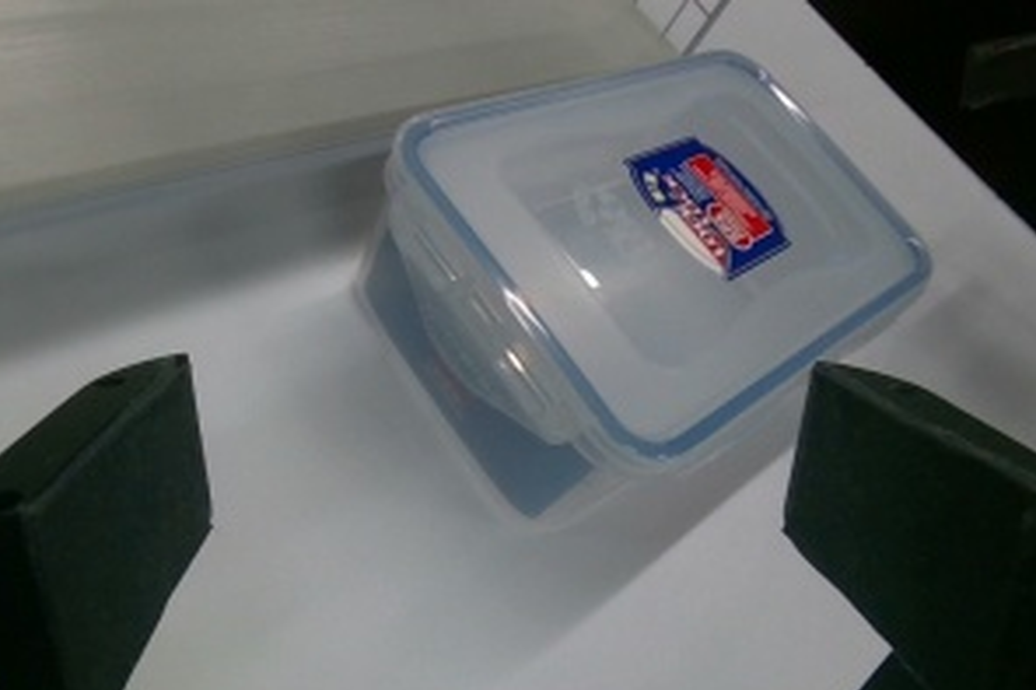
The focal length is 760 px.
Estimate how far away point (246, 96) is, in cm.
27.2
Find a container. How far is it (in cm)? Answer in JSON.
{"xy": [656, 250], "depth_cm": 22.4}
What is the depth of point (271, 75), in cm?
28.2
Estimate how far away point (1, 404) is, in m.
0.20
